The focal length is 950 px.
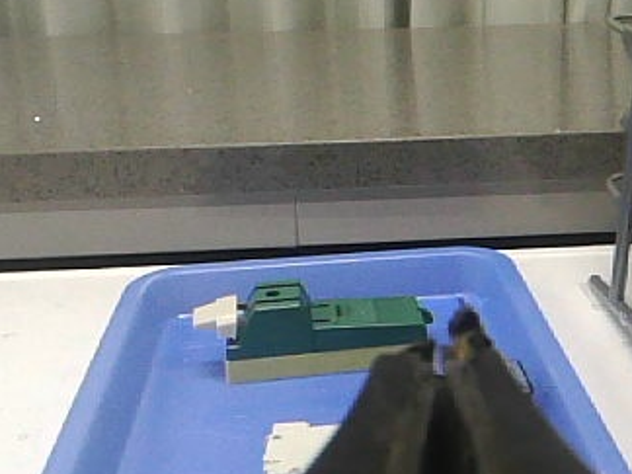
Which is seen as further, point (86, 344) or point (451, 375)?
point (86, 344)

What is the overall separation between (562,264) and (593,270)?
1.07 inches

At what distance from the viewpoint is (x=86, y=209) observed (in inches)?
30.68

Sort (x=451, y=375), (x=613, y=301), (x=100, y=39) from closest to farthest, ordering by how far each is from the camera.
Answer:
(x=451, y=375) → (x=613, y=301) → (x=100, y=39)

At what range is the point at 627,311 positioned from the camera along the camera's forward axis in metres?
0.60

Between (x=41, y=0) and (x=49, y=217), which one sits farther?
(x=41, y=0)

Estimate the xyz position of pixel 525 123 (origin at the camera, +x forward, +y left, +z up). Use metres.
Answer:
(0.768, -0.171, 0.093)

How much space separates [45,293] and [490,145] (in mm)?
352

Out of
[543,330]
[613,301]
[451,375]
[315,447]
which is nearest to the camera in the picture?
[451,375]

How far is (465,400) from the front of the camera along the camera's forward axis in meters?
0.10

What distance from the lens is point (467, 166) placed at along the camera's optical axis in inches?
29.42

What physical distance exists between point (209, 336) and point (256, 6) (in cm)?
75.7

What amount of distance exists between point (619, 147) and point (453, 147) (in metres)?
0.13

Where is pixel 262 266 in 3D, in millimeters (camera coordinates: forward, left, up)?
(687, 37, -20)

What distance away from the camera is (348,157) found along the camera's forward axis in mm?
748

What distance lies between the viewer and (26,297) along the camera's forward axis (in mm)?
740

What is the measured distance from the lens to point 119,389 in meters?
0.56

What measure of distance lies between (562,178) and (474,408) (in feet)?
2.22

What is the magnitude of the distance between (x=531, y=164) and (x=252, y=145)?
0.720 feet

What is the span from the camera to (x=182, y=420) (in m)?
0.55

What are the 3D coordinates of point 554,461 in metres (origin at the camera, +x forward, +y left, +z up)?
(0.087, -0.022, -0.021)

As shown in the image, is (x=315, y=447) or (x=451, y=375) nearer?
(x=451, y=375)

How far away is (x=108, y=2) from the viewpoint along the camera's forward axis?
4.378ft
